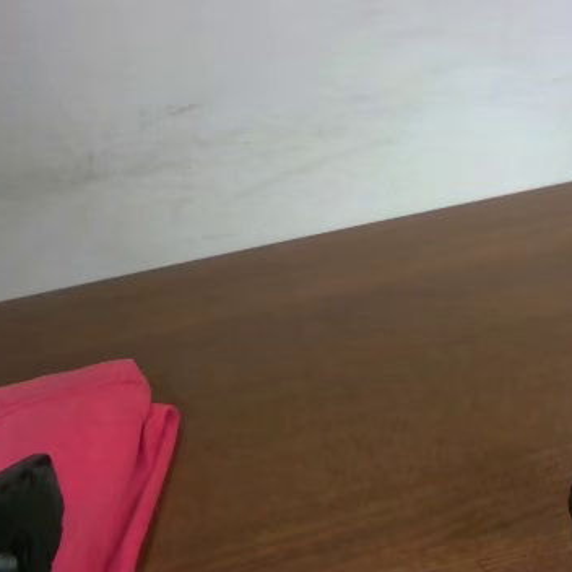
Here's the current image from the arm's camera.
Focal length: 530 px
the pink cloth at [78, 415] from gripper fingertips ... 29.7 centimetres
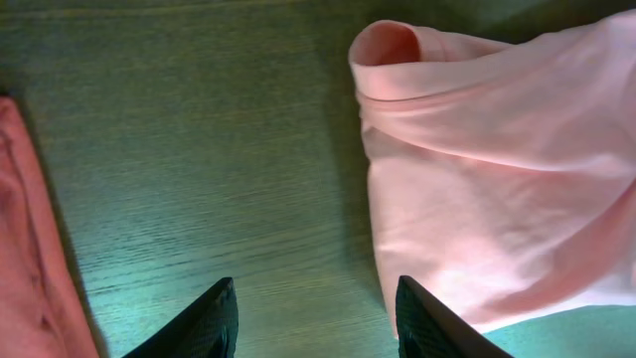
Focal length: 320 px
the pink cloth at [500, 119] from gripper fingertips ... 15.6 centimetres
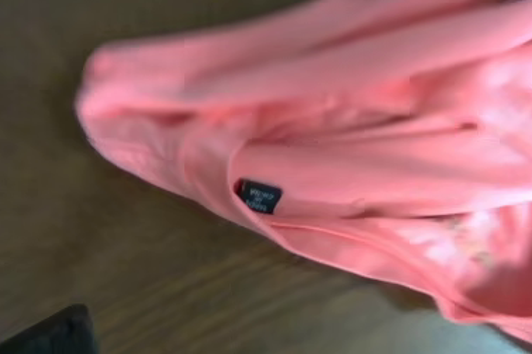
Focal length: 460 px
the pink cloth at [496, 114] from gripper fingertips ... 16.4 centimetres
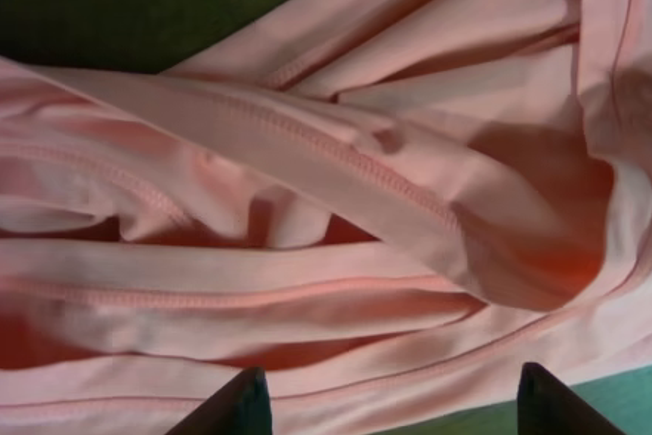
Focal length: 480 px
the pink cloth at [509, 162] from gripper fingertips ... 11.4 centimetres
